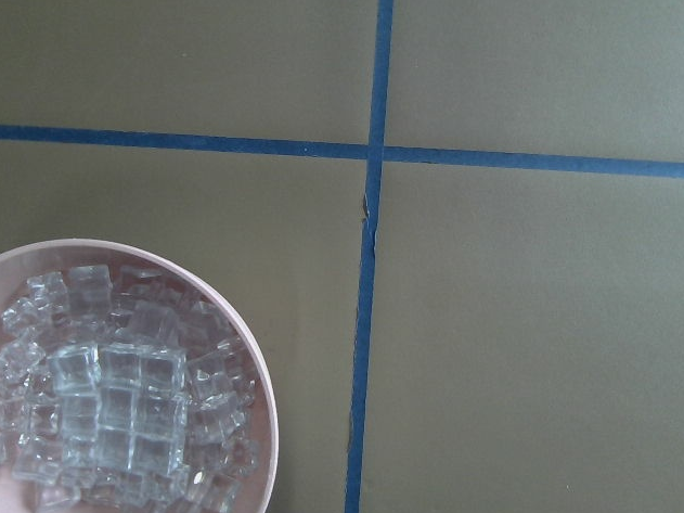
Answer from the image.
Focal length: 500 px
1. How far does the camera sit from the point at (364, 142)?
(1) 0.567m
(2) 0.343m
(2)
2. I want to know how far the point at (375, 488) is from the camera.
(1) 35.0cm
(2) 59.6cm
(1)
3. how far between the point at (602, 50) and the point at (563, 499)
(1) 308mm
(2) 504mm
(1)
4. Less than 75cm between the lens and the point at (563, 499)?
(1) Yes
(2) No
(1)
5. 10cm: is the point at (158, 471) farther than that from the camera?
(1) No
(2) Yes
(2)
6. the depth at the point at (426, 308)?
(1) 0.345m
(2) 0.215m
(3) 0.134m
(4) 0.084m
(1)
